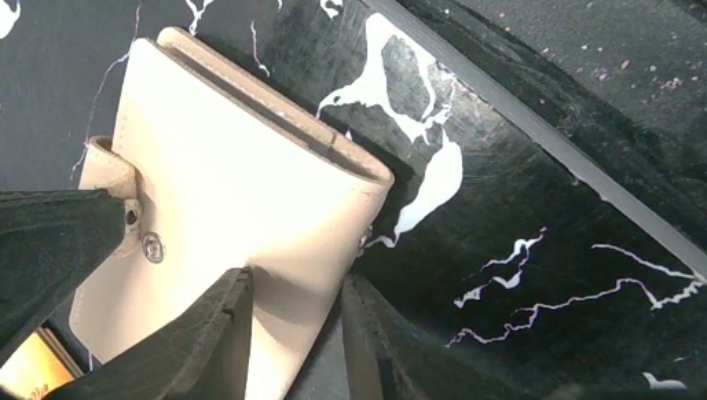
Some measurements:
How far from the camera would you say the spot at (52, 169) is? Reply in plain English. From the look of it, the spot at (52, 169) is 19.8cm from the camera.
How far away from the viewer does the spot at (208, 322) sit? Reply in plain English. The camera sees the spot at (208, 322) at a depth of 10.4cm.
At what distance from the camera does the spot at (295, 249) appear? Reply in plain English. Measured from the camera, the spot at (295, 249) is 14.1cm away.
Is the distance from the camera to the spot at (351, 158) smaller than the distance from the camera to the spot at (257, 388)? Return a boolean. True
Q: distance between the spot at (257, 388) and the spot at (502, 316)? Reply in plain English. The Euclidean distance from the spot at (257, 388) to the spot at (502, 316) measures 6.9cm.
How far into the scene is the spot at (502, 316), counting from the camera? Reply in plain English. Along the camera's viewing axis, the spot at (502, 316) is 13.5cm out.
